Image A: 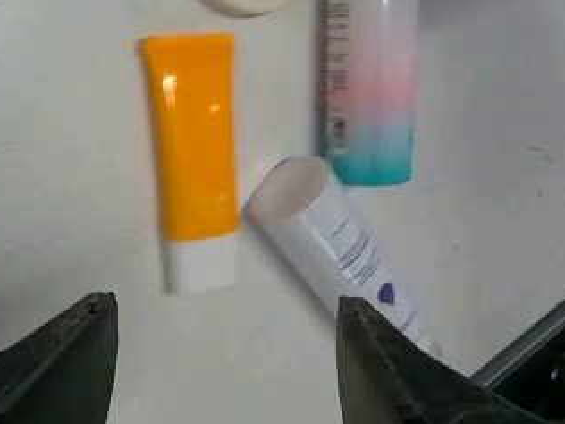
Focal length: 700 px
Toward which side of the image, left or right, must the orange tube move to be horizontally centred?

right

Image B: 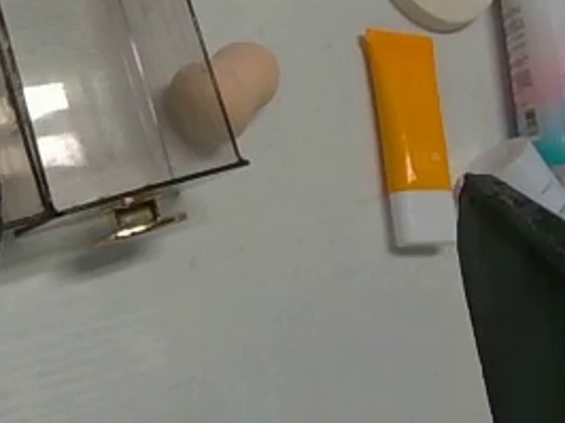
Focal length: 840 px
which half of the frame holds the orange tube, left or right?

right

